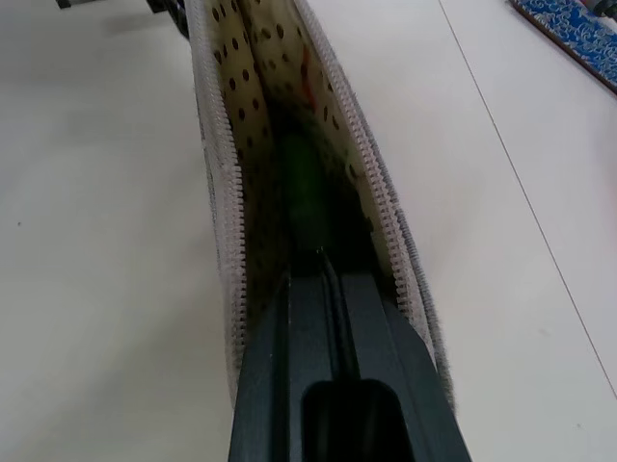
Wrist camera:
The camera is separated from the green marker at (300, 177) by 12.0 cm.
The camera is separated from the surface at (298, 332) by 6.6 cm.
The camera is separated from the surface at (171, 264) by 18.0 cm.
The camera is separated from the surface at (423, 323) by 7.7 cm.
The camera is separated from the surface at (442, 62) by 34.8 cm.
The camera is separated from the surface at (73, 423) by 14.2 cm.
